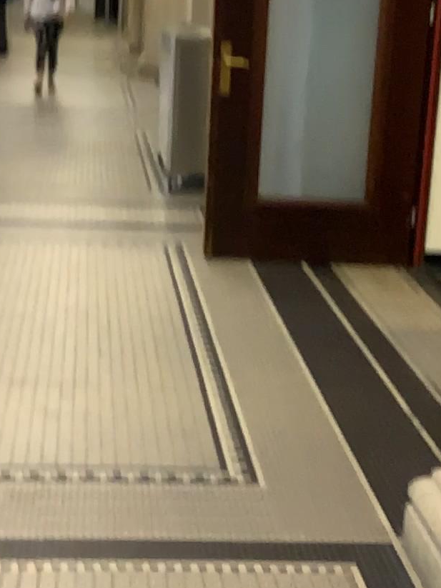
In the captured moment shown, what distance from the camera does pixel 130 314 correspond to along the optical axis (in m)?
4.41

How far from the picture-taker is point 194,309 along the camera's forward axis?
177 inches

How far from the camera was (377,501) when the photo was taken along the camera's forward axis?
10.7ft

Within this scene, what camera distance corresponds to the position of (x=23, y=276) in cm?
470

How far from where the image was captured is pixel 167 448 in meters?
3.46

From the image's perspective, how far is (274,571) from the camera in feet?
9.41

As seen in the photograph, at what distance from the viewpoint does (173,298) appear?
4590 mm

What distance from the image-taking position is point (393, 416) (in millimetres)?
3744
